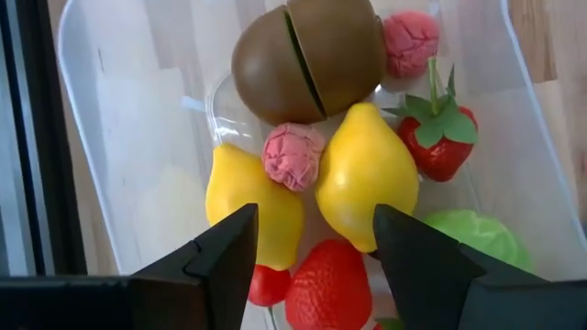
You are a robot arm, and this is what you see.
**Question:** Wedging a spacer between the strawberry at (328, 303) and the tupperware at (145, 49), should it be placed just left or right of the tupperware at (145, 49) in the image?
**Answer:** right

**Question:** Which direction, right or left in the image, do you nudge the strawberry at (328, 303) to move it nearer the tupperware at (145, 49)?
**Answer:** left

